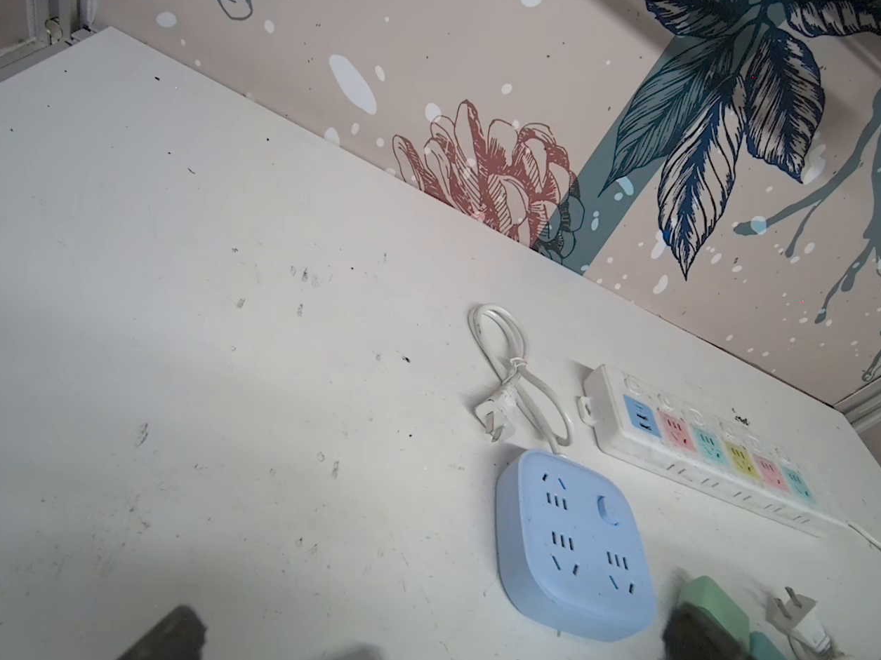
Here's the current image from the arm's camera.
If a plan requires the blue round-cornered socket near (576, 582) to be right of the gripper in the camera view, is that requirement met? yes
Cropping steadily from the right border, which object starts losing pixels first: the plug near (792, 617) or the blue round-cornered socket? the plug
